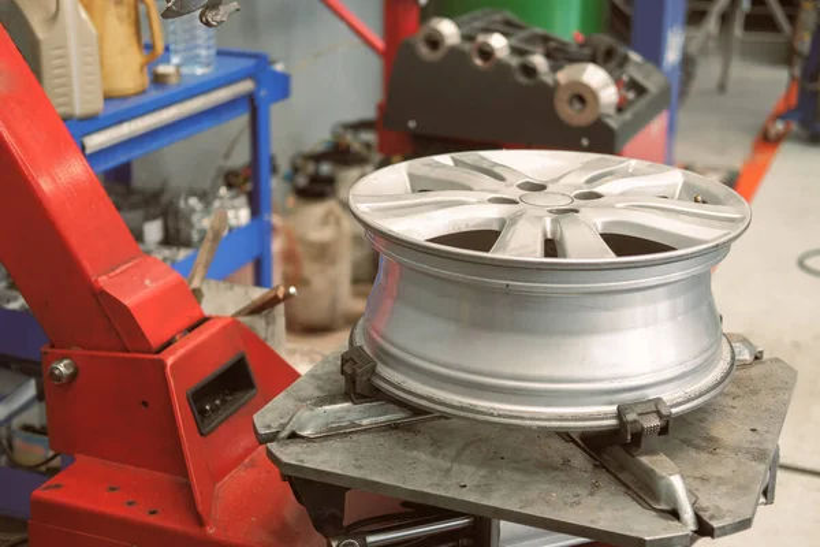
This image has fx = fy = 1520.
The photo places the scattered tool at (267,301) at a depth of 2.08 m.
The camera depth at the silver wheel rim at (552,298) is 1.64 m.
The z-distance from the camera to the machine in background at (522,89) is 2.91 m.
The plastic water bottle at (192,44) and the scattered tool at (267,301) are 0.86 m apart.
